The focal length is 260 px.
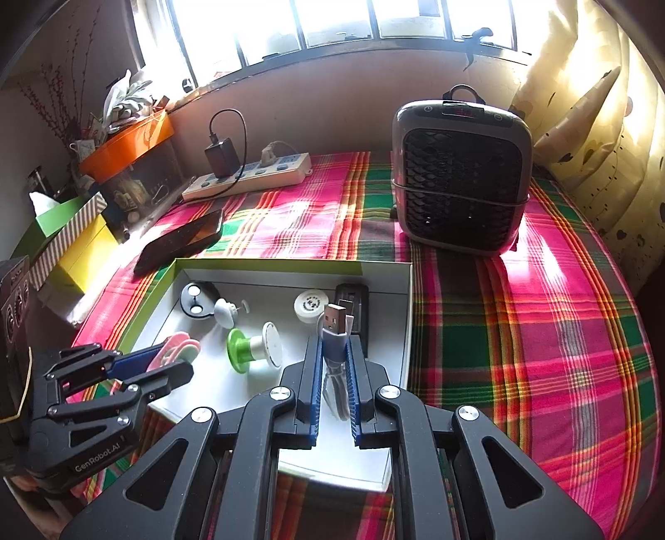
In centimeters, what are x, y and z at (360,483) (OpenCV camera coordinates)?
(1.8, 11.8, 11.1)

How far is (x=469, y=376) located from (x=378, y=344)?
0.070 m

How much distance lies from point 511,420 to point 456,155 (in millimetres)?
188

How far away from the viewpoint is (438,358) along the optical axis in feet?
0.527

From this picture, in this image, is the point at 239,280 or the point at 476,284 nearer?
the point at 476,284

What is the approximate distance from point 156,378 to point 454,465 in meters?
0.163

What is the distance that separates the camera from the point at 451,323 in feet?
0.576

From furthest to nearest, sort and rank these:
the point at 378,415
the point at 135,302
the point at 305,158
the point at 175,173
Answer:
the point at 175,173
the point at 305,158
the point at 135,302
the point at 378,415

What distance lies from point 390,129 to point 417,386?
453mm

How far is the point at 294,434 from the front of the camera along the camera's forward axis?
0.066 metres

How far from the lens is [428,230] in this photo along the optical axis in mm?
210

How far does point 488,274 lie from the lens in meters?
0.196

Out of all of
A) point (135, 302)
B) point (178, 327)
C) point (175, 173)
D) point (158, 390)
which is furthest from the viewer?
point (175, 173)

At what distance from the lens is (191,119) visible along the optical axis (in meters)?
0.469

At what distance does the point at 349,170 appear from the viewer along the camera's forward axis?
38.1 centimetres

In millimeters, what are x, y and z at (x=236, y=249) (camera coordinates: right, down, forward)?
(-111, -35, 286)

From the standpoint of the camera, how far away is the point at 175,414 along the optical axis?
15.9cm

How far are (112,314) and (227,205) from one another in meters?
0.253

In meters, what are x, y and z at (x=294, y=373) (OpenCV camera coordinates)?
(-0.014, 0.036, 0.093)

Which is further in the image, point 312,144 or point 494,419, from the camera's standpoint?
point 312,144

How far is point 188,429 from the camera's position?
0.188 ft

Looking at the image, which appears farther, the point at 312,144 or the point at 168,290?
the point at 312,144

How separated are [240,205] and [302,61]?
31.2 centimetres
